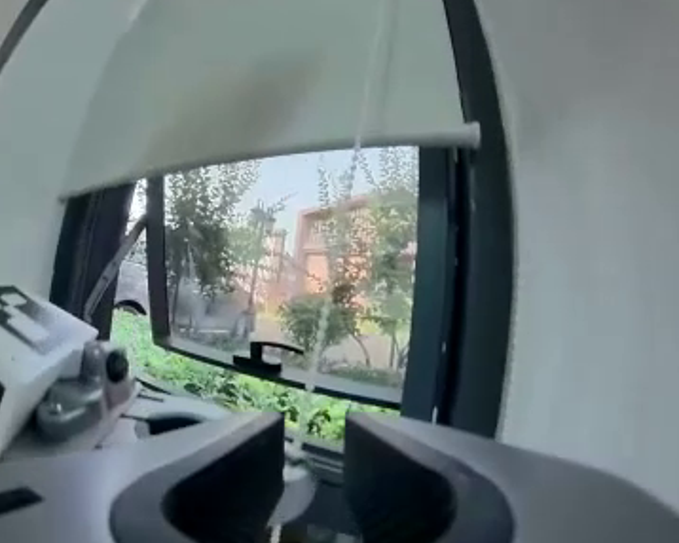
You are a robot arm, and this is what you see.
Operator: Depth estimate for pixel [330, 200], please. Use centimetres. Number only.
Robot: 52.2
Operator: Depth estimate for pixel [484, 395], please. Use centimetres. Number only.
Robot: 20.5
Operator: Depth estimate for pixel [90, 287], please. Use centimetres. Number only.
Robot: 49.9
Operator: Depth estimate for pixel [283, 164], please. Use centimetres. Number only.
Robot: 54.9
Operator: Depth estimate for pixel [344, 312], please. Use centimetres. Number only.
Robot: 52.1
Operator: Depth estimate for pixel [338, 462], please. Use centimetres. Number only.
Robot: 27.4
